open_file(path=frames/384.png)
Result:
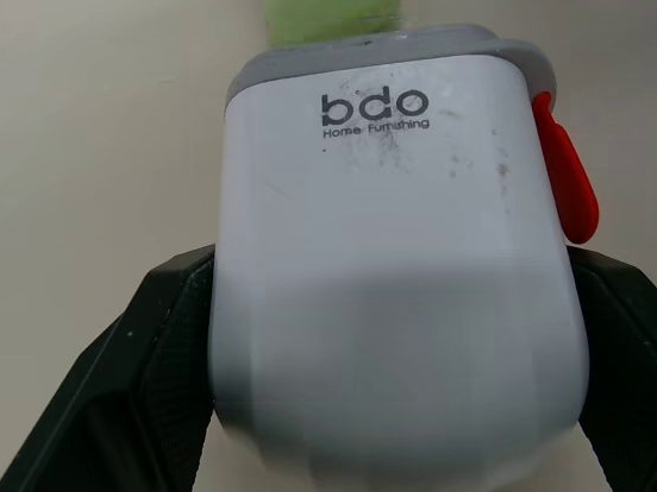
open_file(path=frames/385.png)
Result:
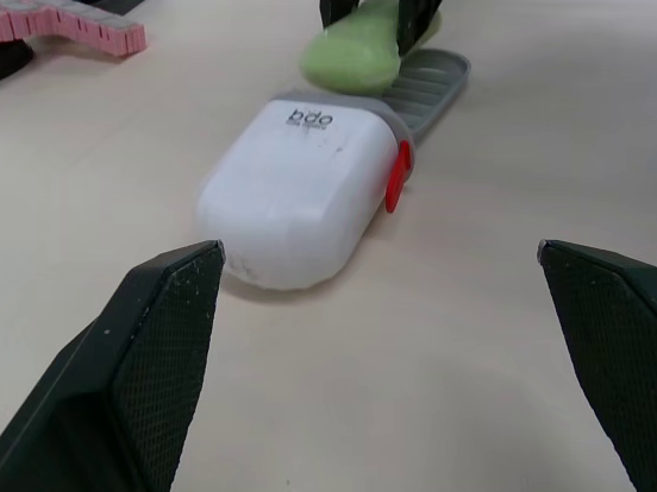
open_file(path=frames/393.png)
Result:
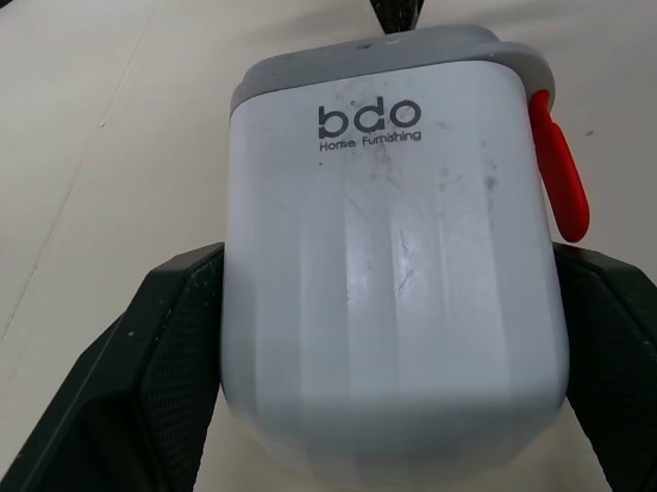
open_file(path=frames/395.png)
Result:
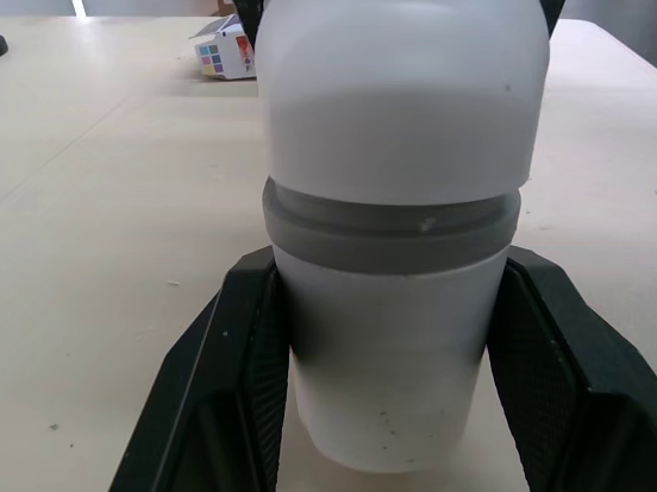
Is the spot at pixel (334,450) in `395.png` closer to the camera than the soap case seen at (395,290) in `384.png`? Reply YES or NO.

NO.

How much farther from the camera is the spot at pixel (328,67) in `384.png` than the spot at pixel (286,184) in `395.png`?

0.8in.

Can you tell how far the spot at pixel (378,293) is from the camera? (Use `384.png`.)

2.8in.

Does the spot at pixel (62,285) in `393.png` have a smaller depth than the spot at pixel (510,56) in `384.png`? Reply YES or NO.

NO.

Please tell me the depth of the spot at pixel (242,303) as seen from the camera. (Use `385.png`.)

7.3in.

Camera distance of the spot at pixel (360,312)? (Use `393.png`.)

2.9in.

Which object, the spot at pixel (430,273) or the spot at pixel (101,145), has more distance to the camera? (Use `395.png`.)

The spot at pixel (101,145).

